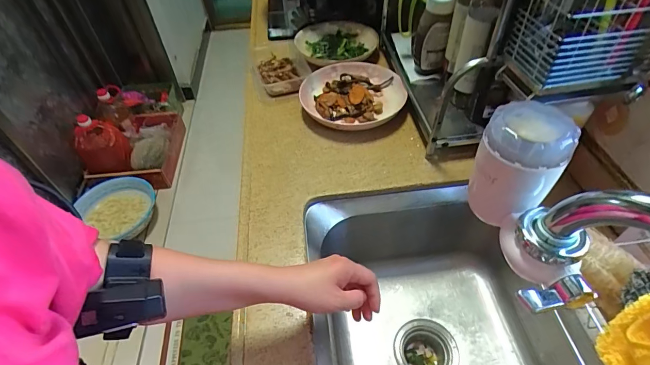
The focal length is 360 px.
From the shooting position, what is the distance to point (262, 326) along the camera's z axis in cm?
45.5

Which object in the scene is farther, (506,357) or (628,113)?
(506,357)

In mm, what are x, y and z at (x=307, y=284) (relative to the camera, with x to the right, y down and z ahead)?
(-18, 105, 372)

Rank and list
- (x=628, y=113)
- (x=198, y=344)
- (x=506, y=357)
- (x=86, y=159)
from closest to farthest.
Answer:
(x=628, y=113)
(x=506, y=357)
(x=198, y=344)
(x=86, y=159)

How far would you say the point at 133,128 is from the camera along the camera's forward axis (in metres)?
1.590

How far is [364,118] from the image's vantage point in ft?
2.240

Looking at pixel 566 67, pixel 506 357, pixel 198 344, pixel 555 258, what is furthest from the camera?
pixel 198 344

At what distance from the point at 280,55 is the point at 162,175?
92.6cm

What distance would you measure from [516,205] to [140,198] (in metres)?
1.502

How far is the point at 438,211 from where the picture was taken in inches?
24.55

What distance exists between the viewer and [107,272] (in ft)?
1.038

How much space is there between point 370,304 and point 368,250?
0.830 feet

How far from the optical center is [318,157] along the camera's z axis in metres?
0.655

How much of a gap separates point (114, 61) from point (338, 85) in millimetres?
1415

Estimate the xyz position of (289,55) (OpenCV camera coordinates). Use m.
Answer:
(-0.082, -0.293, 0.837)

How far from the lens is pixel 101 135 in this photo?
4.659 ft

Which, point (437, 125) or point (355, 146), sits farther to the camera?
point (355, 146)

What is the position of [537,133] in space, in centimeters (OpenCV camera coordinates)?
(16.0, -3.7, 27.2)

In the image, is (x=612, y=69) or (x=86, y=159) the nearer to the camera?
(x=612, y=69)

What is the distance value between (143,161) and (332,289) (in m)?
1.397

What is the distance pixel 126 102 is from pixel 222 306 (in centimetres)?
165.9

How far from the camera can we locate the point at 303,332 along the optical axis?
449mm

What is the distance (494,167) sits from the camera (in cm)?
28.0
